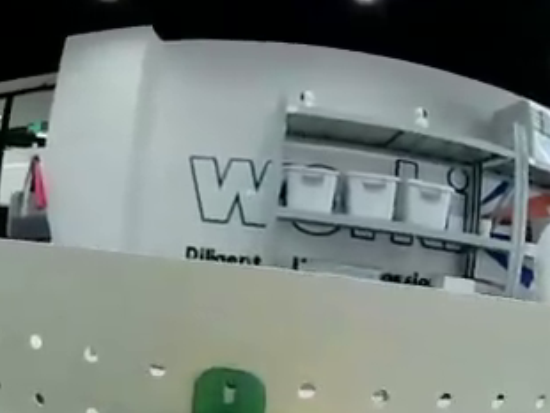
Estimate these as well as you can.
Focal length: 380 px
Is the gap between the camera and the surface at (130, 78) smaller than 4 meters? Yep
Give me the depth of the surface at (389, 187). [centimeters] 199.0
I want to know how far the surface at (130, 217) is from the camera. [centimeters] 239.3
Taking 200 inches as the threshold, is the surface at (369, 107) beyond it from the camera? Nope
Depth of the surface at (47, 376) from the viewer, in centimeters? 11.4
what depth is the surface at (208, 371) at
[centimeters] 11.3
